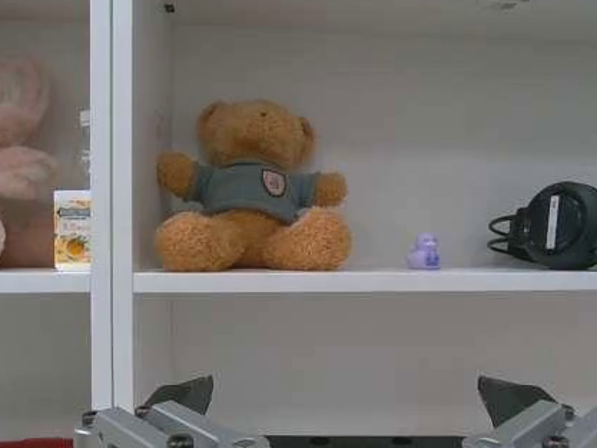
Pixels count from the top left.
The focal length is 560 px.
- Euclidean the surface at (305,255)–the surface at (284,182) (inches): 5.1
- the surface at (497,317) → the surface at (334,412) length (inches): 10.7
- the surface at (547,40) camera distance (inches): 31.6
